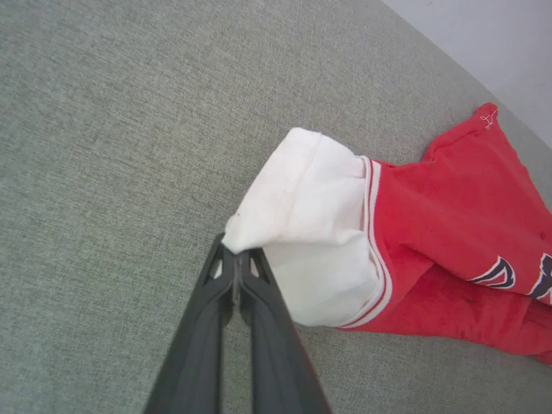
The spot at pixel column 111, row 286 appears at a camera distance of 123 mm.
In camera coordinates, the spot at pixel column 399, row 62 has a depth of 280 mm.
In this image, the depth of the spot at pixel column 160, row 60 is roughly 150 mm.
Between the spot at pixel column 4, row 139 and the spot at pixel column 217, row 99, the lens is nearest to the spot at pixel column 4, row 139.
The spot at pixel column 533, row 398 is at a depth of 261 mm.
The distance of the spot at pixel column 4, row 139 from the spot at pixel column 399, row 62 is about 312 mm.
